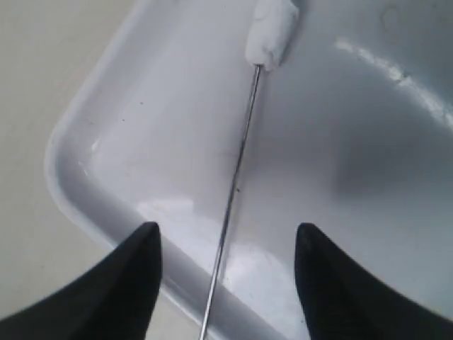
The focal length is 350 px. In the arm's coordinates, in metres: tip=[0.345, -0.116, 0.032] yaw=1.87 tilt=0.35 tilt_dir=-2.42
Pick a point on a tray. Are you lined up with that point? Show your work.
Tray: at (78, 192)
Where the gripper would land: (242, 219)
Gap right in the picture ≈ -0.078 m
Gap up in the picture ≈ 0.011 m
Picture right, in the arm's axes = (cos(yaw), sin(yaw)) = (cos(1.87), sin(1.87)) = (-0.295, 0.956)
Picture up, in the arm's axes = (-sin(yaw), cos(yaw)) = (-0.956, -0.295)
Move = gap right × picture right + gap up × picture up = -0.078 × (-0.295, 0.956) + 0.011 × (-0.956, -0.295) = (0.012, -0.078) m
Target = tip + move = (0.345, -0.116) + (0.012, -0.078) = (0.357, -0.194) m
Distance to move = √(0.012² + (-0.078)²) = 0.079 m
Lined up (within 0.02 m)? 0.079 ≥ 0.02, so no
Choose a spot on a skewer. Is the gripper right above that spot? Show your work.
Skewer: at (233, 192)
Where the gripper would land: (242, 219)
Gap right in the picture ≈ -0.004 m
Gap up in the picture ≈ 0.012 m
Picture right, in the arm's axes = (cos(yaw), sin(yaw)) = (cos(1.87), sin(1.87)) = (-0.295, 0.956)
Picture up, in the arm's axes = (-sin(yaw), cos(yaw)) = (-0.956, -0.295)
Move = gap right × picture right + gap up × picture up = -0.004 × (-0.295, 0.956) + 0.012 × (-0.956, -0.295) = (-0.010, -0.007) m
Target = tip + move = (0.345, -0.116) + (-0.010, -0.007) = (0.335, -0.123) m
Distance to move = √((-0.010)² + (-0.007)²) = 0.012 m
Lined up (within 0.02 m)? 0.012 < 0.02, so yes
